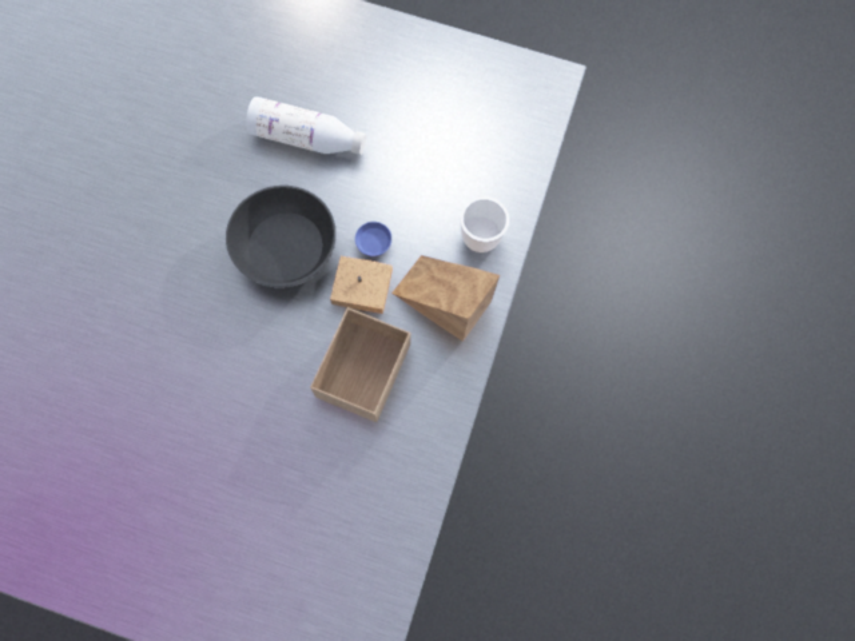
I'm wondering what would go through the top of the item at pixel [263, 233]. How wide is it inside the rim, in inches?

5.6 inches.

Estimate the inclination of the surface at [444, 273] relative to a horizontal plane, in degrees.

40°.

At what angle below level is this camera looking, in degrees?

72°.

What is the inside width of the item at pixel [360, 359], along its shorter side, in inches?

3.3 inches.

